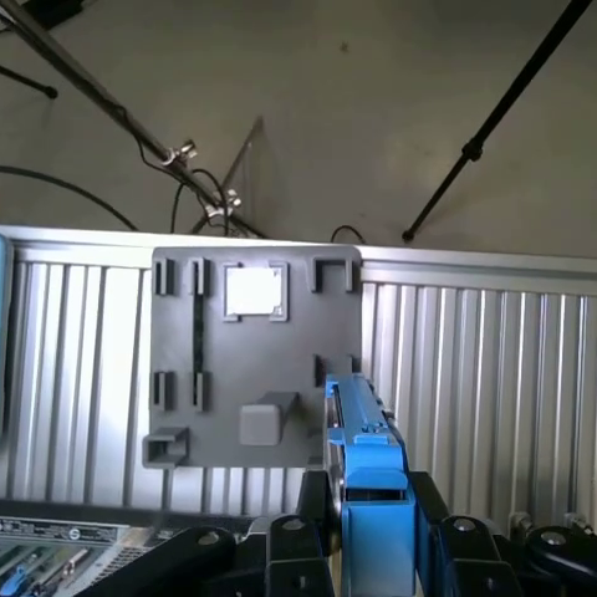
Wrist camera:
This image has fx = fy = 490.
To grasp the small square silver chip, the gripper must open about 2 inches.
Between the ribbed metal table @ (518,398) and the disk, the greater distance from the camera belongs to the ribbed metal table.
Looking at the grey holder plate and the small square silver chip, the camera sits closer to the grey holder plate.
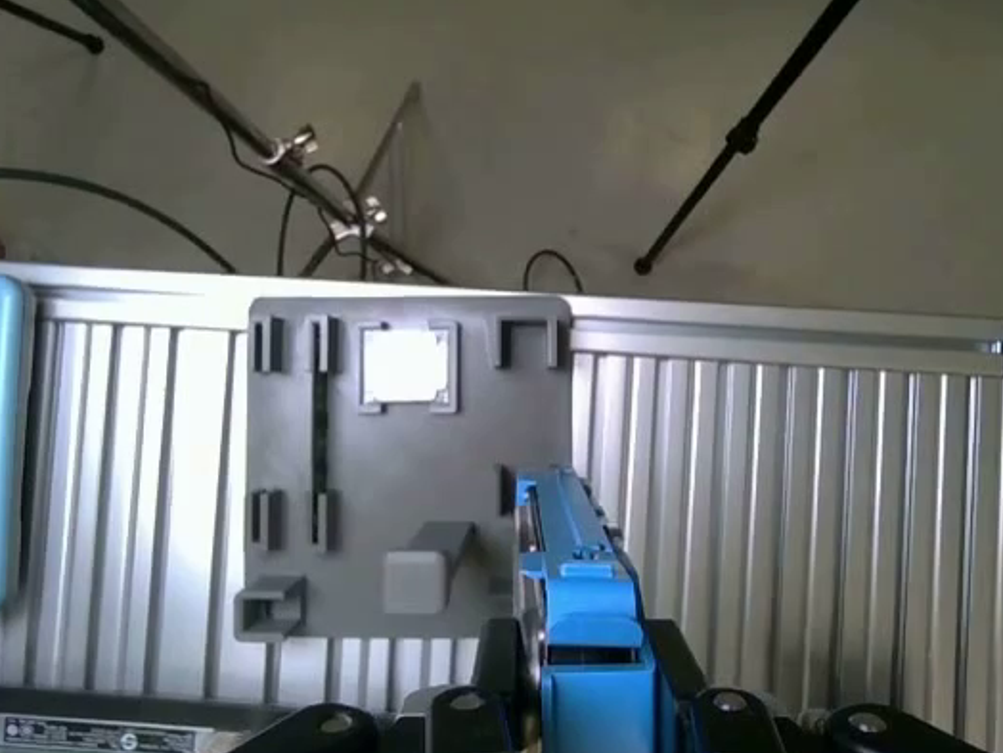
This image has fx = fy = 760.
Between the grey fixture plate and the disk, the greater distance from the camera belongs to the grey fixture plate.
